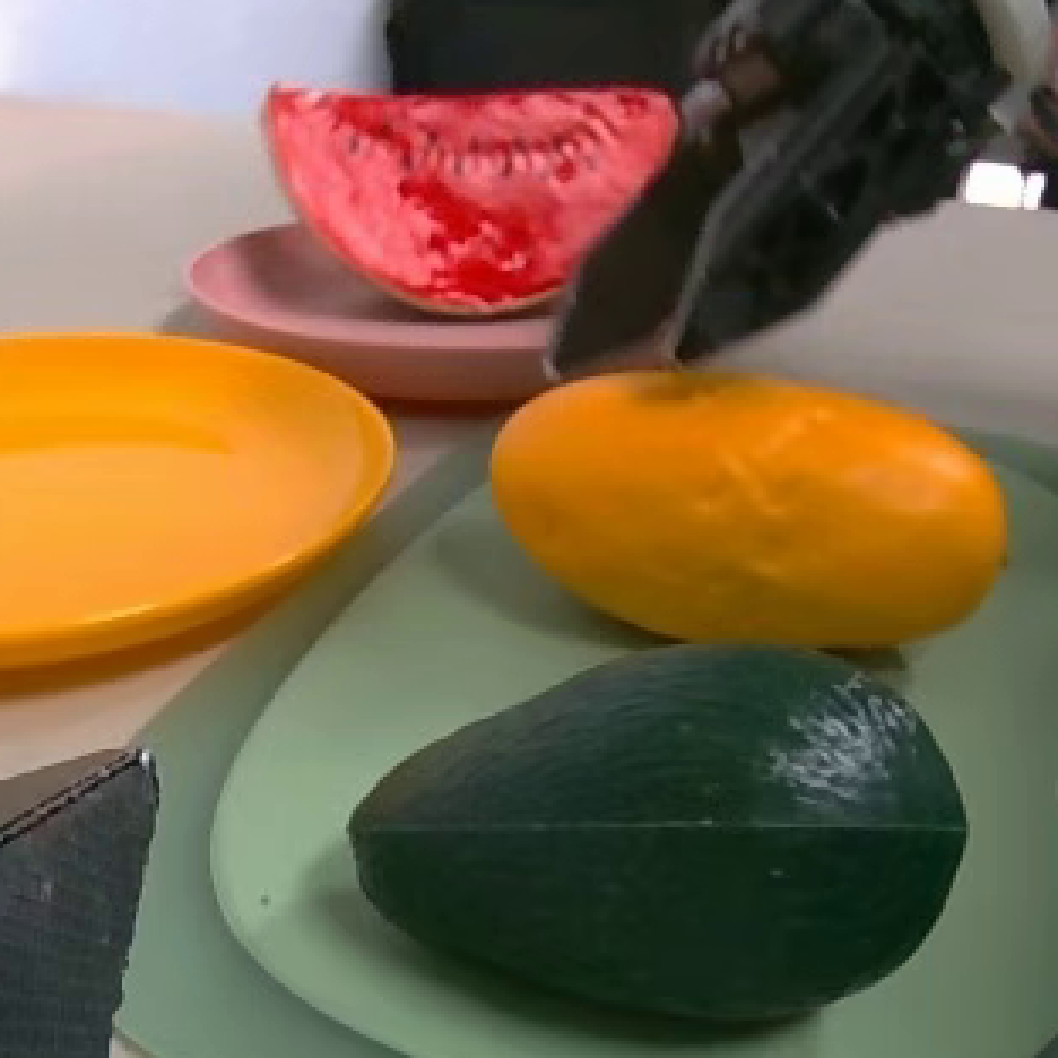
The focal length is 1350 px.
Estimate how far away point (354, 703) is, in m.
0.27
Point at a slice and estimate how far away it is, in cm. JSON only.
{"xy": [466, 205], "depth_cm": 47.8}
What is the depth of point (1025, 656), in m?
0.29
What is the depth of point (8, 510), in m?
0.34
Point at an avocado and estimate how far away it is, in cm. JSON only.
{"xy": [713, 832], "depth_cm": 17.1}
